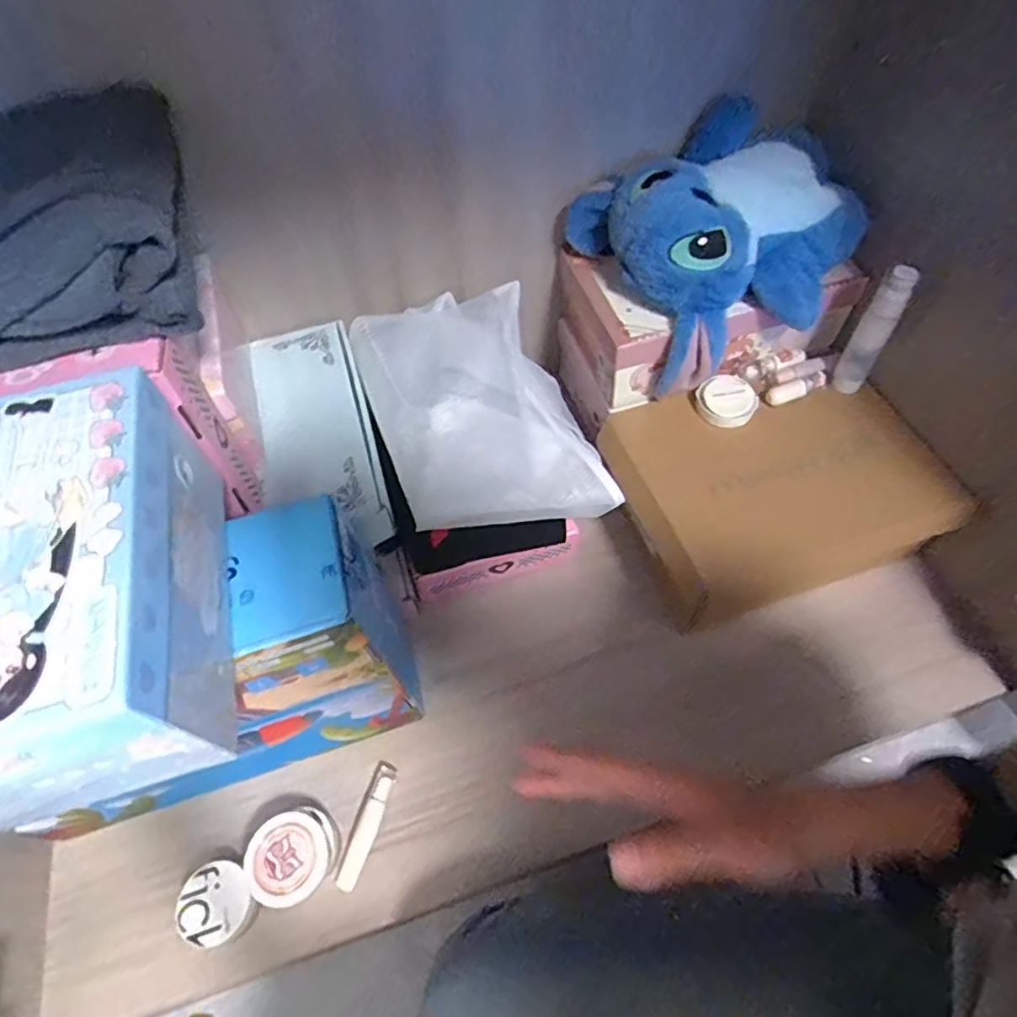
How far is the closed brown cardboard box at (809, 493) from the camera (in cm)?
70.2
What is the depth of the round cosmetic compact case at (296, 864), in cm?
55.7
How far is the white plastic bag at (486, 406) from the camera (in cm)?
65.7
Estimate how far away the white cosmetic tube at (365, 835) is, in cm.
58.4
